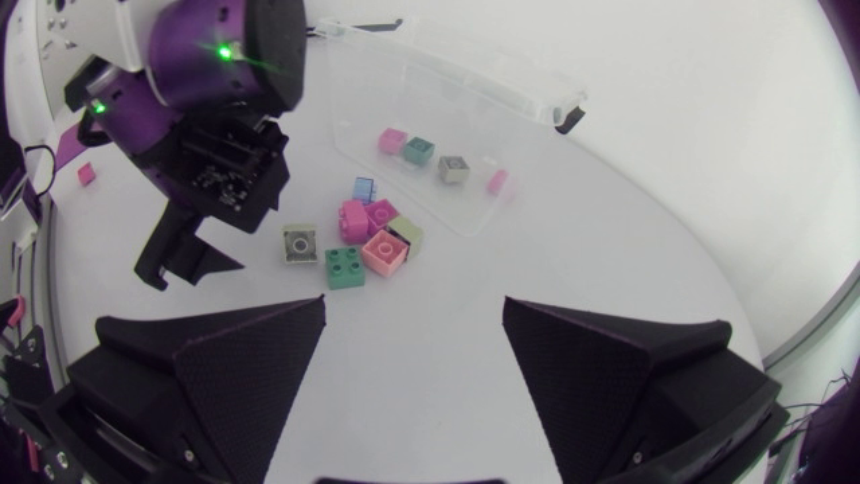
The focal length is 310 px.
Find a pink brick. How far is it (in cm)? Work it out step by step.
Pixel: (383, 250)
Endpoints: (373, 270), (393, 237)
Size in the image = √((393 − 373)² + (270 − 237)²) = 39 px
Physical size ≈ 3.8 cm
Depth = focal length × physical size / size in the image = 310 × 3.8 / 39 = 30.2 cm
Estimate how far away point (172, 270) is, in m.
0.148
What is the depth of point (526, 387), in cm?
22.7
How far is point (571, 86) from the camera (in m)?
0.304
